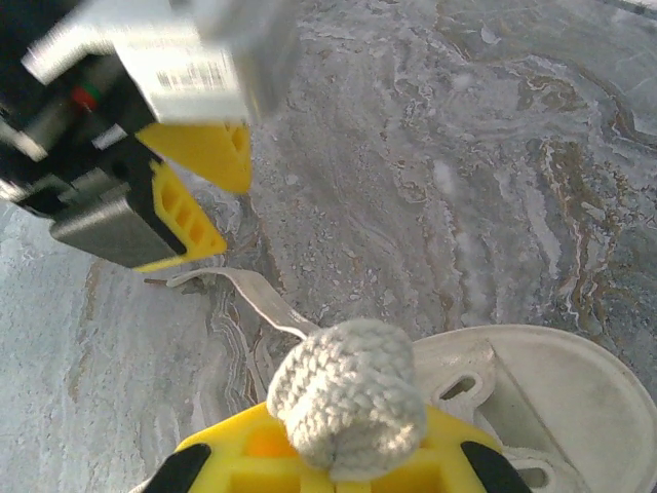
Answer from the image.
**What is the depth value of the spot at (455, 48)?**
roughly 37.0 centimeters

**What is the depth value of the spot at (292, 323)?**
roughly 24.6 centimeters

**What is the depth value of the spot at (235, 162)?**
roughly 20.6 centimeters

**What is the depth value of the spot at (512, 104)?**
roughly 31.8 centimeters

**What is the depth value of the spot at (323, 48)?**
roughly 40.7 centimeters

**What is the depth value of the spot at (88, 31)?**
roughly 11.5 centimeters

